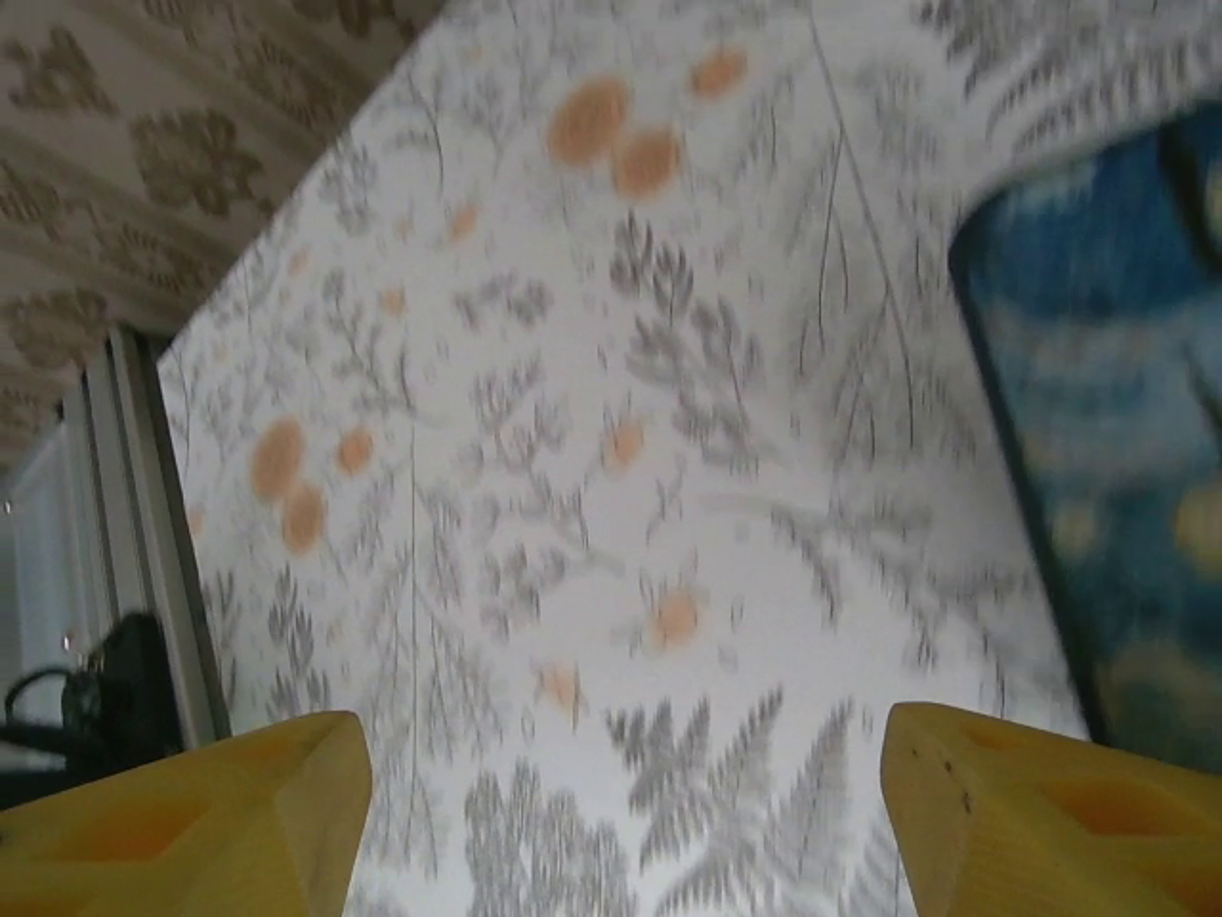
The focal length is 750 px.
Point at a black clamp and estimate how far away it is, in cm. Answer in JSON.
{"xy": [115, 669], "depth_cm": 34.6}
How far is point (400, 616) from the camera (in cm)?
27.3
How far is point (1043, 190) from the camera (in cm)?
11.5
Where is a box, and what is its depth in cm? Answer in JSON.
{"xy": [1127, 459], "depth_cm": 10.1}
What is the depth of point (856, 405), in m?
0.202
